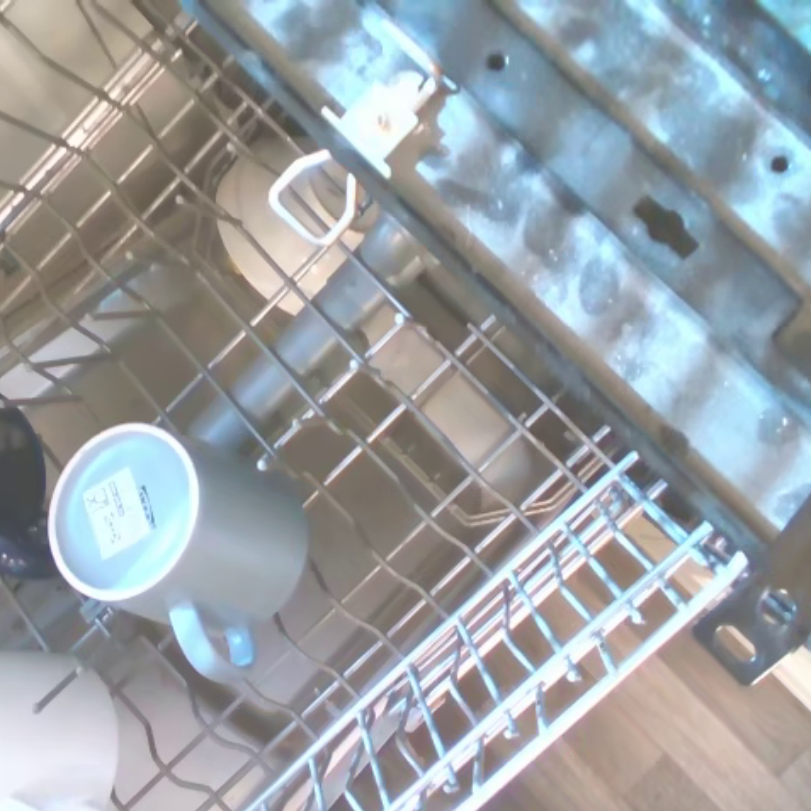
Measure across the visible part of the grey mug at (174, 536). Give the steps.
Real size ≈ 7.7 cm
Edges: (133, 610), (222, 454)
Size in pixels = √((222 − 133)² + (610 − 454)²) = 180 px
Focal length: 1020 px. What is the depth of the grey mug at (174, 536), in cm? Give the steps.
Distance = focal length × real size / size in pixels = 1020 × 7.7 / 180 = 43.6 cm
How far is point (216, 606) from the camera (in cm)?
44.5
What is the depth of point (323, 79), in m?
0.299
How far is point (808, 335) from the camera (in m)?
0.283
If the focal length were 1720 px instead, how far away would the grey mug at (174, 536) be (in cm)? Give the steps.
Distance = focal length × real size / size in pixels = 1720 × 7.7 / 180 = 73.6 cm
